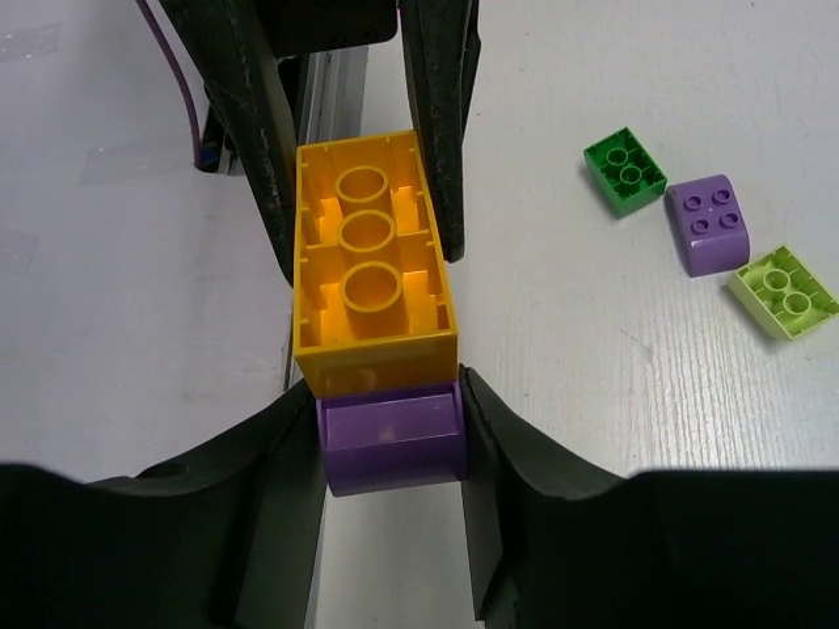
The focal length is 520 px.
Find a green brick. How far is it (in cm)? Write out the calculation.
Pixel: (631, 180)
Endpoints: (605, 139), (645, 204)
Span in pixels = √((645 - 605)² + (204 - 139)²) = 76 px
Real span ≈ 5.2 cm
Depth = focal length · real span / span in pixels = 520 · 5.2 / 76 = 35.6 cm
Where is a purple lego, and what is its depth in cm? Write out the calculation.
Pixel: (703, 209)
Endpoints: (695, 180), (722, 270)
Span in pixels = √((722 - 695)² + (270 - 180)²) = 94 px
Real span ≈ 5.9 cm
Depth = focal length · real span / span in pixels = 520 · 5.9 / 94 = 32.6 cm
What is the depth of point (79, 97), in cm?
55.7
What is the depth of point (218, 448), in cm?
8.7
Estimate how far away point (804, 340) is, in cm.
29.0
